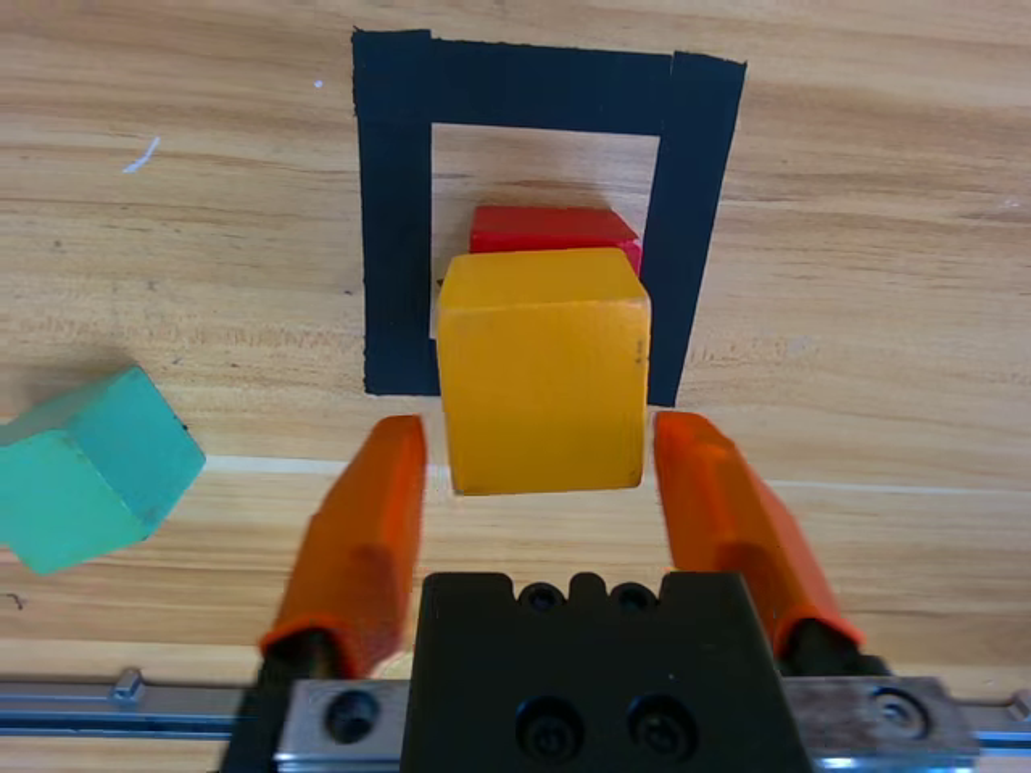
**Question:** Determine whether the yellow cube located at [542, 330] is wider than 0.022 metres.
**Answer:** yep

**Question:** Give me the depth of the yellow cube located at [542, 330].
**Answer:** 11.0 centimetres

